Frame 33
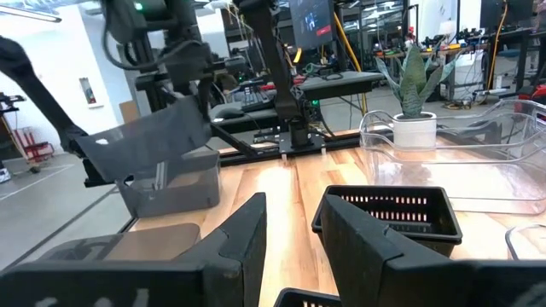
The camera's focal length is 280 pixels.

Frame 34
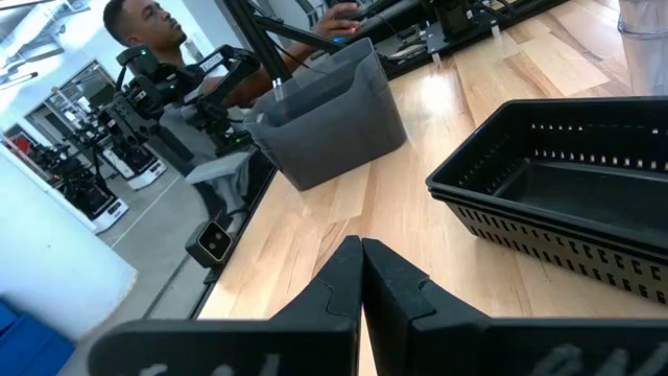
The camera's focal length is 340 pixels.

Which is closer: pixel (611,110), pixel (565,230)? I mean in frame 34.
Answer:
pixel (565,230)
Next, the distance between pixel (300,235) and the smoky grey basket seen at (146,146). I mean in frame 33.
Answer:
approximately 29.4 cm
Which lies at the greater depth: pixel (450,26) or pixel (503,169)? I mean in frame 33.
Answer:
pixel (450,26)
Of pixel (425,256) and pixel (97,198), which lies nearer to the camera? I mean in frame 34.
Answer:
pixel (425,256)
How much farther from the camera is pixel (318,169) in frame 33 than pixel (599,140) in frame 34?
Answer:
40.8 cm
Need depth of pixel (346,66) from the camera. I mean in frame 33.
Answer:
approximately 130.5 cm
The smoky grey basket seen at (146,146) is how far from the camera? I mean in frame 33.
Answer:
approximately 46.4 cm
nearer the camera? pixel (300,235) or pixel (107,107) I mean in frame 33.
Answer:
pixel (300,235)
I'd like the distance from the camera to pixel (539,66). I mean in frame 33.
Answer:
approximately 338.6 cm
